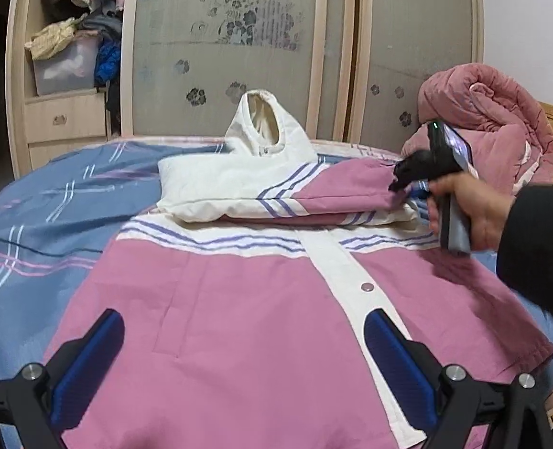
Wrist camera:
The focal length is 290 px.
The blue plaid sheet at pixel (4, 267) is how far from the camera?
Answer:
Close to 25.1 centimeters.
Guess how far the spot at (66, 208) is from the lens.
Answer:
Around 40.9 centimeters.
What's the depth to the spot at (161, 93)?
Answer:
It's 102.4 centimeters away.
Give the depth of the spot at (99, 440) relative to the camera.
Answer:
Maybe 11.2 centimeters.
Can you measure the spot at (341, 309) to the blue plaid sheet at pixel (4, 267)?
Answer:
My estimate is 41.2 centimeters.
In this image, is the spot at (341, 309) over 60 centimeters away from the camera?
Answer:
no
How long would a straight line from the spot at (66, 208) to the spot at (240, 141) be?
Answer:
Around 41.8 centimeters, point to point.
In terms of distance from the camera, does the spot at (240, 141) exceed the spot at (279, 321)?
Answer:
yes
